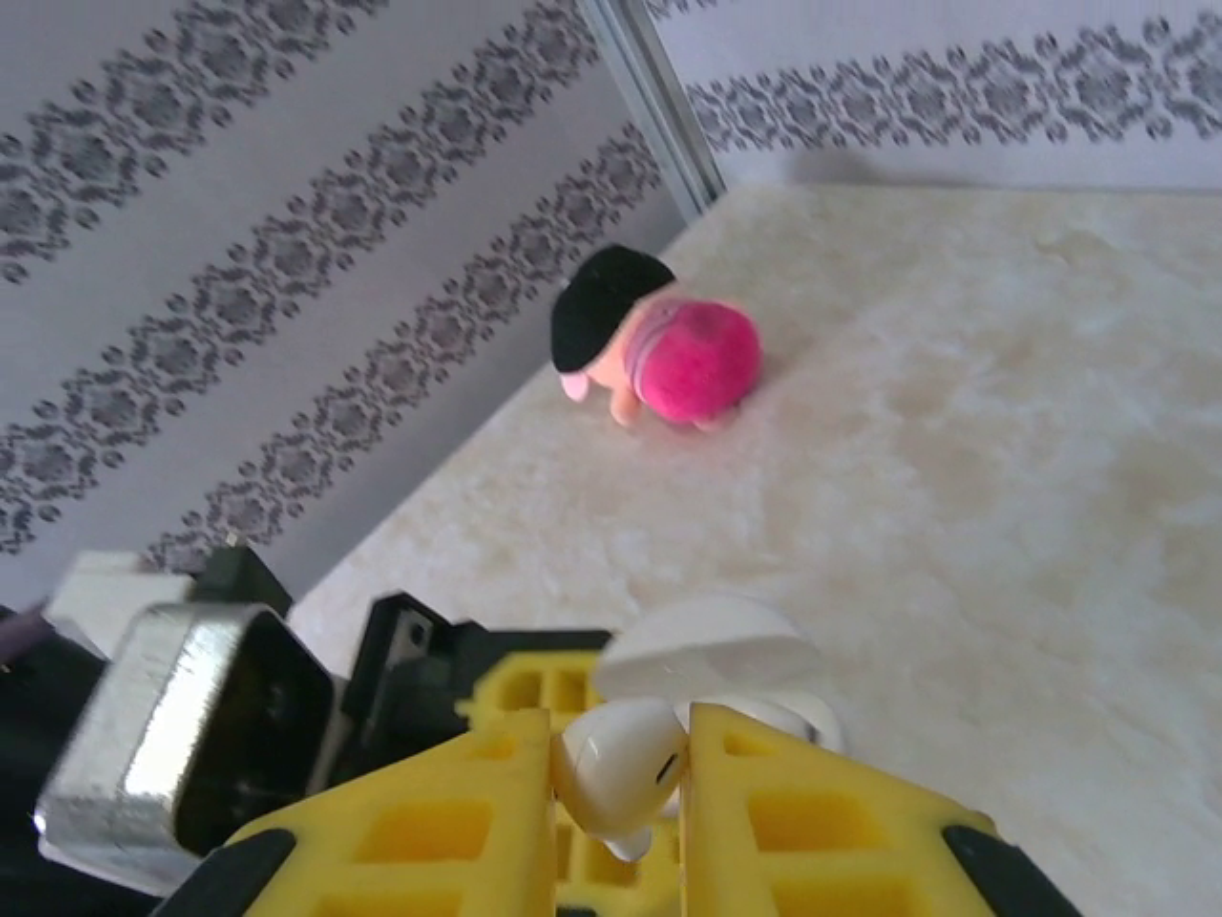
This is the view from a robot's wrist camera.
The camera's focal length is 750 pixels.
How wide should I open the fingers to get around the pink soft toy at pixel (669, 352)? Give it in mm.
Best guess: 98 millimetres.
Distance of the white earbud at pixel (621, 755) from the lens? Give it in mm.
Roughly 82 millimetres from the viewpoint.
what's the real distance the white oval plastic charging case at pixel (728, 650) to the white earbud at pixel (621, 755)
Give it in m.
Approximately 0.064 metres.
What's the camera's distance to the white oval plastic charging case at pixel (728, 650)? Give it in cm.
It's roughly 14.2 centimetres from the lens.
